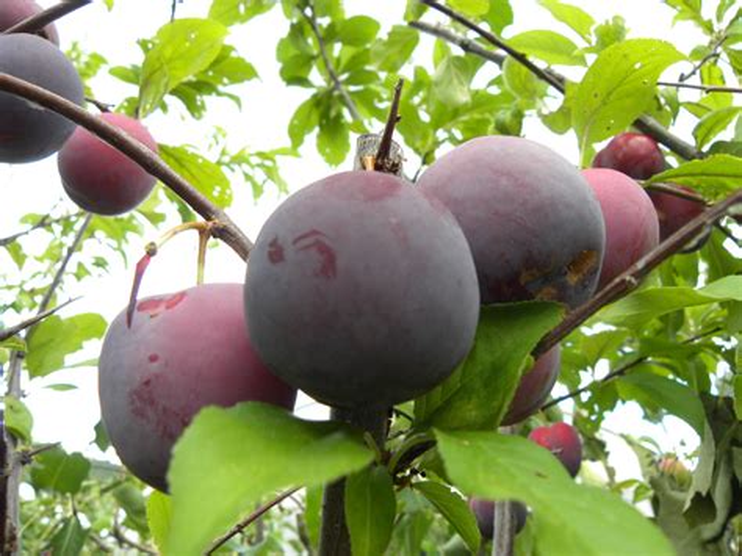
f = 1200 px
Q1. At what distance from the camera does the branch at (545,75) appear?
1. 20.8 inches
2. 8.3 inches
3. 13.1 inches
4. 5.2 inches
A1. 1

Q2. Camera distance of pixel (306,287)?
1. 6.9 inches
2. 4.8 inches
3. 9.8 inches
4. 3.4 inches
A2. 3

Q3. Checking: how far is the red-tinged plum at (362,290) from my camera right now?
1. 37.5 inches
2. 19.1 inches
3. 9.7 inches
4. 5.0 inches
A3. 3

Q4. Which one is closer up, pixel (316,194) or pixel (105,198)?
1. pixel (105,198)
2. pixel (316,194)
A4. 2

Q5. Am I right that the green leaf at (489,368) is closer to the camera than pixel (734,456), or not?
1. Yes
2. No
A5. 1

